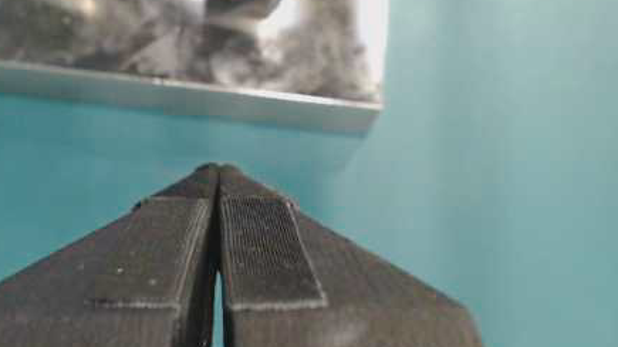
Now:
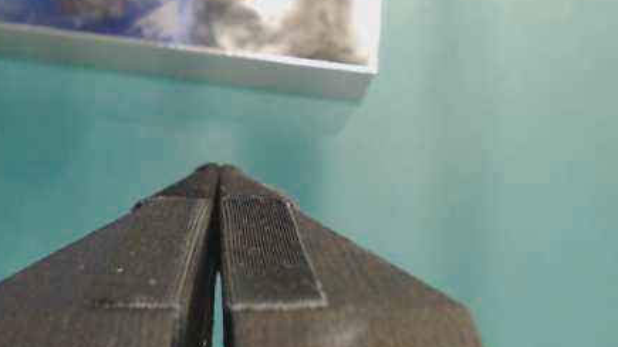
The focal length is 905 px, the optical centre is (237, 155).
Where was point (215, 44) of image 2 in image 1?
[214, 81]
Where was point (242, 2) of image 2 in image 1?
[241, 35]
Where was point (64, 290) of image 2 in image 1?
on the gripper
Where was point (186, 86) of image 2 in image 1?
[184, 122]
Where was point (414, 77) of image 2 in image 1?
[421, 110]
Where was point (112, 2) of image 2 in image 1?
[105, 37]
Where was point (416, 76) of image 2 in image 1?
[424, 109]
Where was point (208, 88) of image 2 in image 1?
[206, 125]
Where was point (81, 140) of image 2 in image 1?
[74, 181]
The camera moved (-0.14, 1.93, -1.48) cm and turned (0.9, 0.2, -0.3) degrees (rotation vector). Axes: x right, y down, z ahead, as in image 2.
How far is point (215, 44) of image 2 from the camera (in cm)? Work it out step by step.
Same point in image 1: (214, 81)
Lens distortion: small
Without the rotation = (214, 81) rotated by (-0.9, -0.2, 0.3) degrees = (211, 95)
Shift in y = 95 - 44 = 51 px
Pixels from centre = 95 - 155 = -60 px
Depth = (focal length * move down - pixels from centre * move ahead) / shift = (905 * 1.93 - (-60) * (-1.48)) / 51 = (1746.65 - 88.8) / 51 = 1657.85 / 51 = 32.5 cm
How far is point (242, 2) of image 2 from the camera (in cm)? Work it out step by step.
Same point in image 1: (241, 35)
Lens distortion: small
Without the rotation = (241, 35) rotated by (-0.9, -0.2, 0.3) degrees = (238, 49)
Shift in y = 49 - 2 = 47 px
Pixels from centre = 49 - 155 = -106 px
Depth = (focal length * move down - pixels from centre * move ahead) / shift = (905 * 1.93 - (-106) * (-1.48)) / 47 = (1746.65 - 156.88) / 47 = 1589.77 / 47 = 33.8 cm
